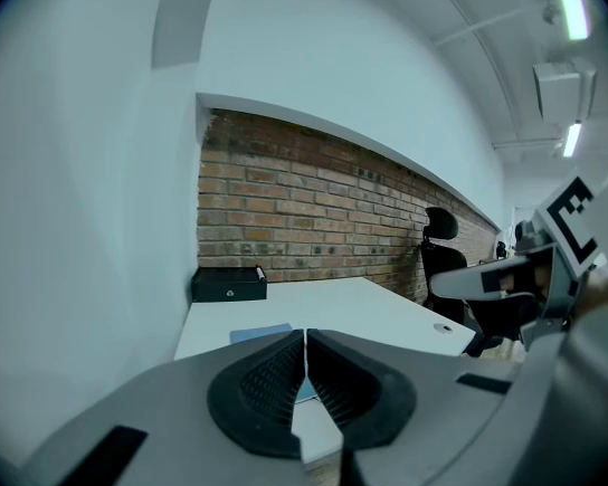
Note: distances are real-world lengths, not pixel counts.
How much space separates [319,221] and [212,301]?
0.536m

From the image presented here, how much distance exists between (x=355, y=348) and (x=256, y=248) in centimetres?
63.1

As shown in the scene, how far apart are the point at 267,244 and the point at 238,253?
122mm

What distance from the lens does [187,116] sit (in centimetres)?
36.3

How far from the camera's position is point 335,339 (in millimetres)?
88

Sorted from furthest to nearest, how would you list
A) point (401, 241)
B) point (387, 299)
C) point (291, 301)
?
point (401, 241) > point (387, 299) > point (291, 301)

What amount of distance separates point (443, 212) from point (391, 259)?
41.5 centimetres

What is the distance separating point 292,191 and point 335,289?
45.9 cm

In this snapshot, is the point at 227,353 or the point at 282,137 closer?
the point at 227,353

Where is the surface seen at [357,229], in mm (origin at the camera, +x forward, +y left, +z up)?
(861, -277, 71)

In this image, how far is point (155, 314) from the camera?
0.951 ft

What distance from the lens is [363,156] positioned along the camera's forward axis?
2.680 feet

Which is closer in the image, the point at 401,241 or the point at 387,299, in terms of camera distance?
the point at 387,299

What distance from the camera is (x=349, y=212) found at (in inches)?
32.59

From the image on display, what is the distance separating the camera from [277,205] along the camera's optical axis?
679 millimetres

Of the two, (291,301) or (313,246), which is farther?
(313,246)

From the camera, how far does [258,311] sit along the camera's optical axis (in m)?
0.480

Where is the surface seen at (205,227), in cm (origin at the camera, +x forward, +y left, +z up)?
(57.7, 36.8, 6.0)

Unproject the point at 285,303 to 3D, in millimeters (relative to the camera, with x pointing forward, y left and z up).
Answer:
(548, 62, -204)

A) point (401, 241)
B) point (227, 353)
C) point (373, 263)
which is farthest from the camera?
point (401, 241)

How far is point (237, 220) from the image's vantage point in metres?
0.623

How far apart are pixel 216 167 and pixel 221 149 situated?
0.074 meters

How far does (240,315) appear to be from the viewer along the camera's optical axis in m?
0.442
